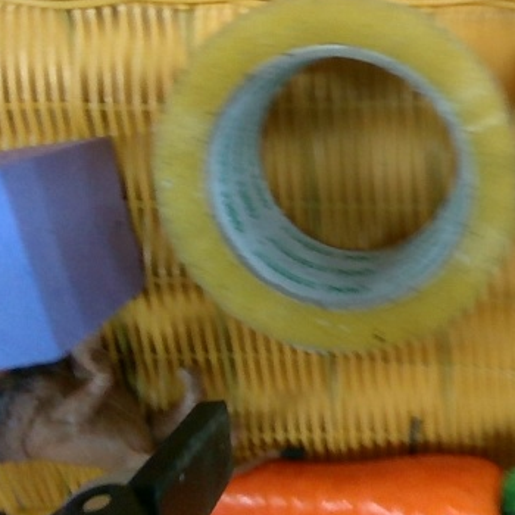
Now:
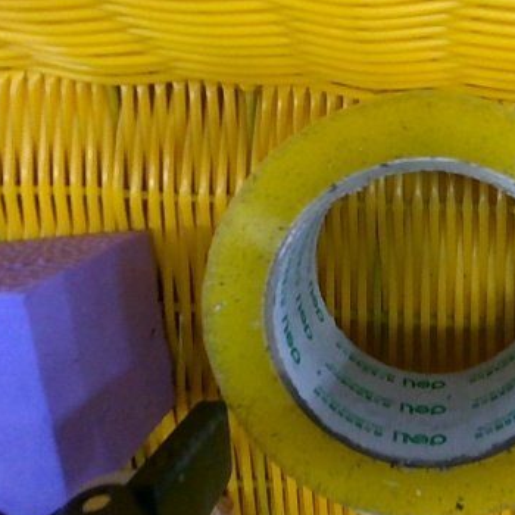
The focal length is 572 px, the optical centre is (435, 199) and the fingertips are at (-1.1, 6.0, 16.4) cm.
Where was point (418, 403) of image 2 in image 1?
[350, 269]
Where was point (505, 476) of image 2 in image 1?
[415, 311]
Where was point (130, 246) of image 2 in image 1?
[92, 146]
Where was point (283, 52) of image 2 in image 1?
out of view
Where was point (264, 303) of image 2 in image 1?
[203, 177]
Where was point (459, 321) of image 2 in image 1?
[380, 203]
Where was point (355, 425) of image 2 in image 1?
[292, 281]
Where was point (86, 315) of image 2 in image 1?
[57, 196]
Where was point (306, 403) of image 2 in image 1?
[247, 260]
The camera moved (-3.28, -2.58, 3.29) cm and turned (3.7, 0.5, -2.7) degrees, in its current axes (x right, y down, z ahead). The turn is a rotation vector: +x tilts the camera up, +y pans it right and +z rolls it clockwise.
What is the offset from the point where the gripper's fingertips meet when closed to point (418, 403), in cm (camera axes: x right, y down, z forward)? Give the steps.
Match in image 1: (350, 269)
Lens distortion: small
Without the rotation = (350, 269) rotated by (-3.7, -0.5, 2.7) degrees = (340, 303)
Disparity in y = 303 − 403 = -100 px
Pixels from centre = 303 − 199 = 104 px
Depth = (focal length × move down − pixels from centre × move ahead) ÷ disparity = (572 × (-2.58) − 104 × 3.29) ÷ (-100) = (-1475.76 − 342.16) ÷ (-100) = -1817.92 ÷ (-100) = 18.2 cm
Right of the camera = (x − centre x) × depth ÷ focal length = (418 − 435) × 18.2 ÷ 572 = -0.5 cm
Down from the camera = (y − centre y) × depth ÷ focal length = (403 − 199) × 18.2 ÷ 572 = 6.5 cm
Offset = (right, down, depth) − fingertips = (-0.5, 6.5, 18.2) − (-1.1, 6.0, 16.4) = (0.6, 0.5, 1.8) cm
Between the fingers? no
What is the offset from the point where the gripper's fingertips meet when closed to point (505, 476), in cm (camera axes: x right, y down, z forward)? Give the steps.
Match in image 1: (415, 311)
Lens distortion: small
Without the rotation = (415, 311) rotated by (-3.7, -0.5, 2.7) degrees = (403, 349)
Disparity in y = 349 − 476 = -127 px
Pixels from centre = 349 − 199 = 150 px
Depth = (focal length × move down − pixels from centre × move ahead) ÷ disparity = (572 × (-2.58) − 150 × 3.29) ÷ (-127) = (-1475.76 − 493.5) ÷ (-127) = -1969.26 ÷ (-127) = 15.5 cm
Right of the camera = (x − centre x) × depth ÷ focal length = (505 − 435) × 15.5 ÷ 572 = 1.9 cm
Down from the camera = (y − centre y) × depth ÷ focal length = (476 − 199) × 15.5 ÷ 572 = 7.5 cm
Offset = (right, down, depth) − fingertips = (1.9, 7.5, 15.5) − (-1.1, 6.0, 16.4) = (3.0, 1.5, -0.9) cm
Between the fingers? maybe
